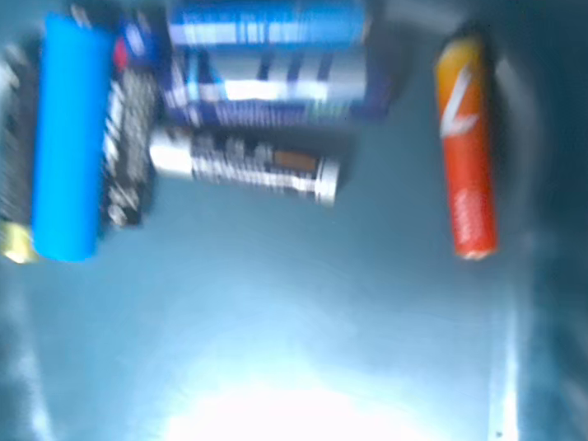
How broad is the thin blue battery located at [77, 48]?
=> About 0.5 inches.
